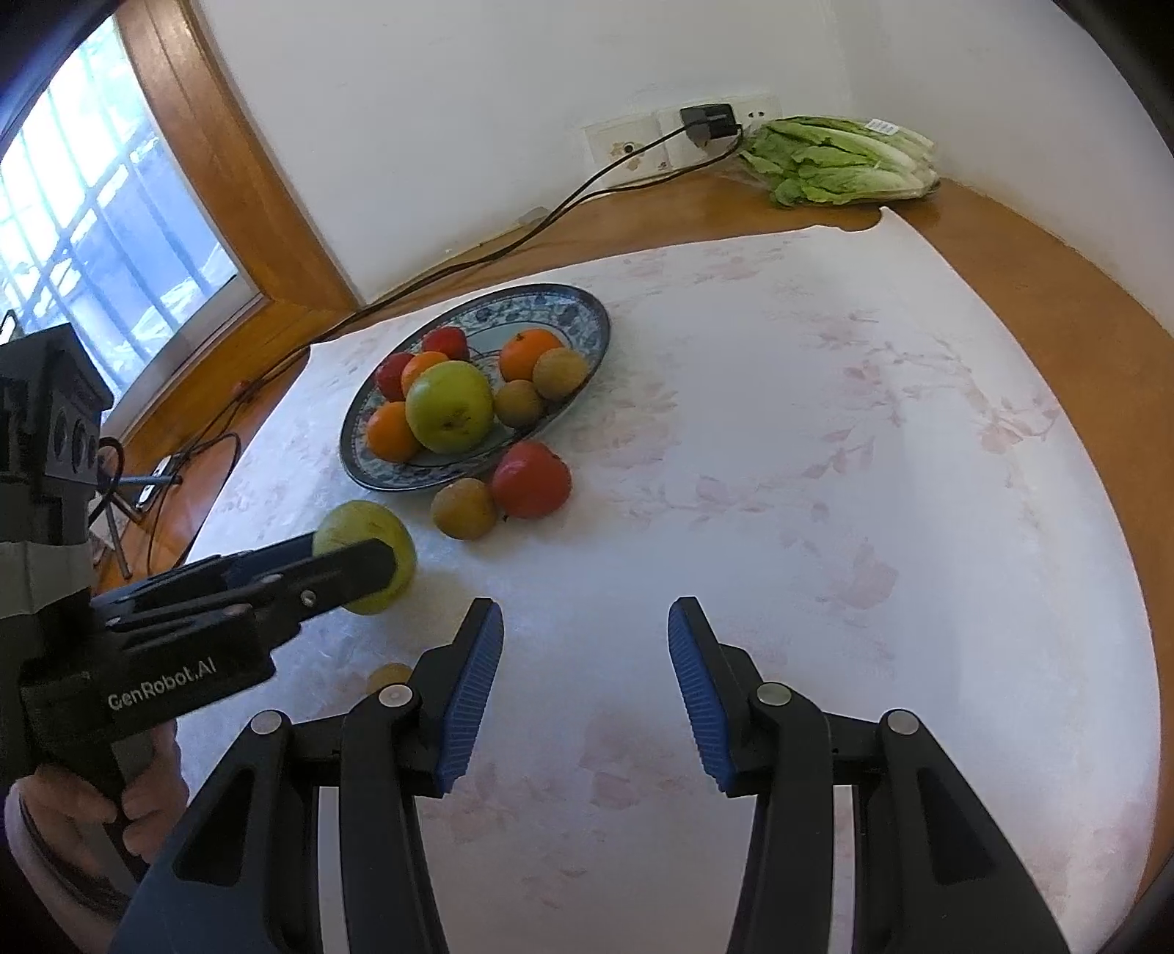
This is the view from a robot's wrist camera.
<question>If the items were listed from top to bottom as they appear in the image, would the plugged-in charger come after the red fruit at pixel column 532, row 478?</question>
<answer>No</answer>
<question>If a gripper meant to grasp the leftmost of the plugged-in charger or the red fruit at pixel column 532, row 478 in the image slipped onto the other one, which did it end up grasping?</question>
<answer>The plugged-in charger</answer>
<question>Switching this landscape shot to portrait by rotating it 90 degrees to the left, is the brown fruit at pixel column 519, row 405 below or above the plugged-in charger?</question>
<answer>Below</answer>
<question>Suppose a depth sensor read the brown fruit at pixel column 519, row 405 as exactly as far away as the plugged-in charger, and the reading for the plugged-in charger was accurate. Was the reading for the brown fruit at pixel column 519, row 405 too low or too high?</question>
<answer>Too high</answer>
